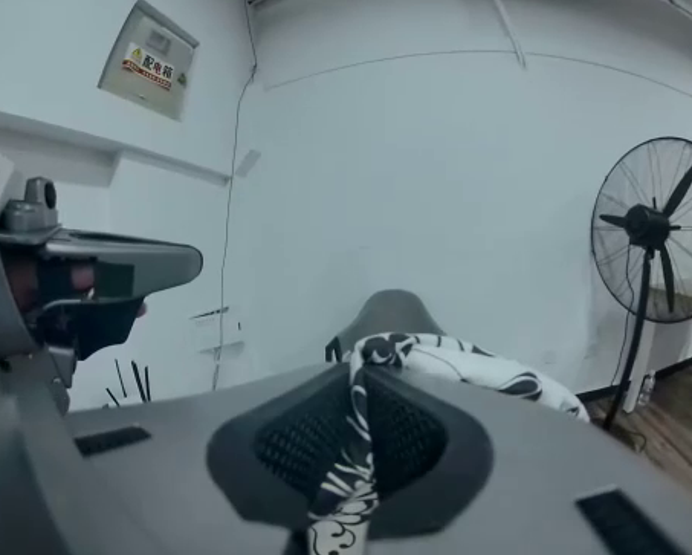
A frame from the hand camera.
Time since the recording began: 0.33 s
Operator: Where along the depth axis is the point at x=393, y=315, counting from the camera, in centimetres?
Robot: 114.6 cm
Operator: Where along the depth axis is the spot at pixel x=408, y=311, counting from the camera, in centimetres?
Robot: 112.8 cm
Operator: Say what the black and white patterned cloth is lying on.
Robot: The patterned cloth is lying across the grey surface with the dark mesh-like recess.
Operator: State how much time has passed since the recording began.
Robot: 0.33 s have passed since the recording began.
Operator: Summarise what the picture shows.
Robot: The picture shows a close view of a grey gripper-like device with a patterned cloth, in a white-walled room with a standing fan.
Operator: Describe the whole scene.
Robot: A grey device surface with a dark textured recess fills the foreground, with a black and white patterned cloth draped over it. Behind it are plain white walls with a cable running down and a box bearing a warning label at the upper left. A large black fan stands on a wooden floor at the right.
